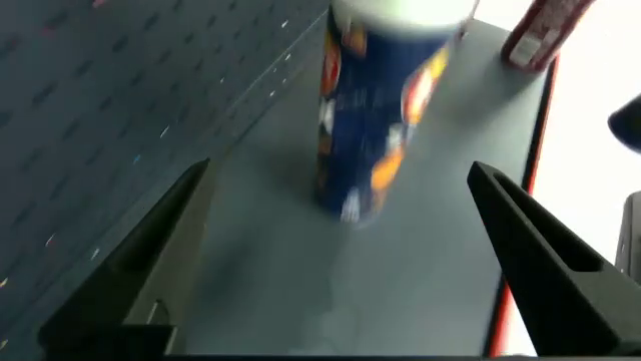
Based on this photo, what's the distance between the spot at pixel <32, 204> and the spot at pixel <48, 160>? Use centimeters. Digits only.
2.7
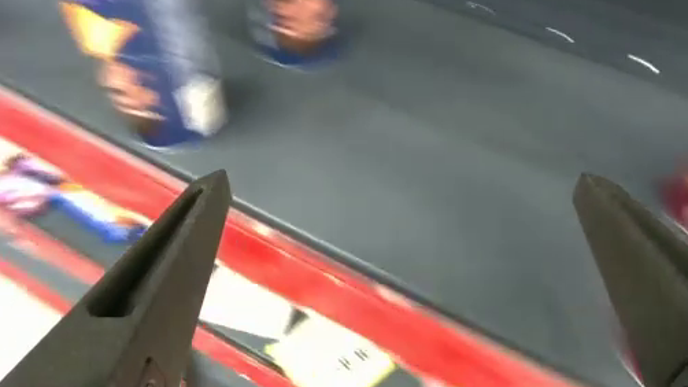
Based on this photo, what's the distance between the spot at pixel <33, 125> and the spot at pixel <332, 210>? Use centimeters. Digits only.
21.8
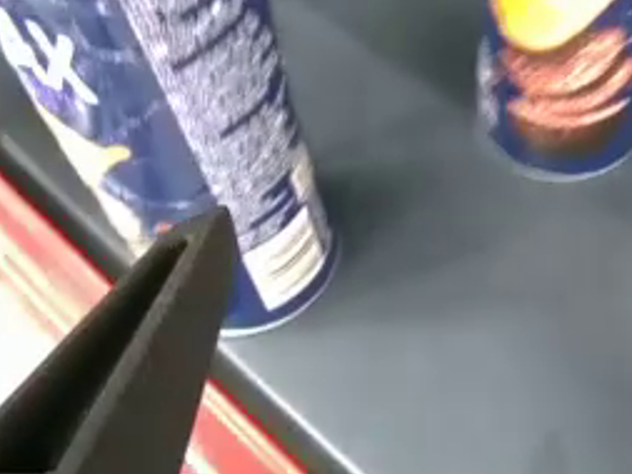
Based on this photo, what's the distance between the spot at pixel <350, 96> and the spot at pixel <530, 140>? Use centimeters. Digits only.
8.9
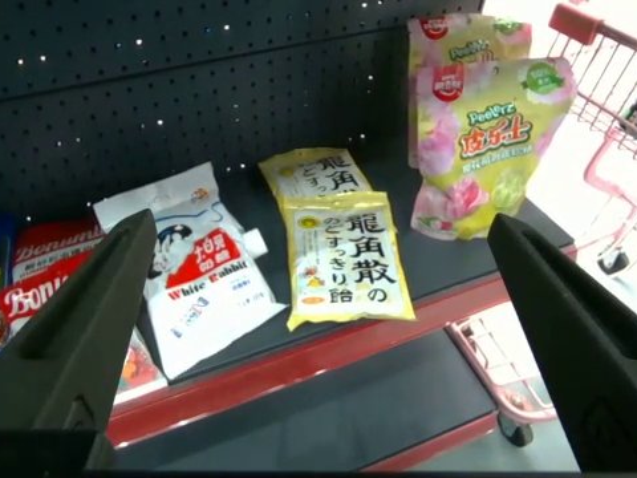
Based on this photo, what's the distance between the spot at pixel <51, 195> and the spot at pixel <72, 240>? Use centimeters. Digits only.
7.6
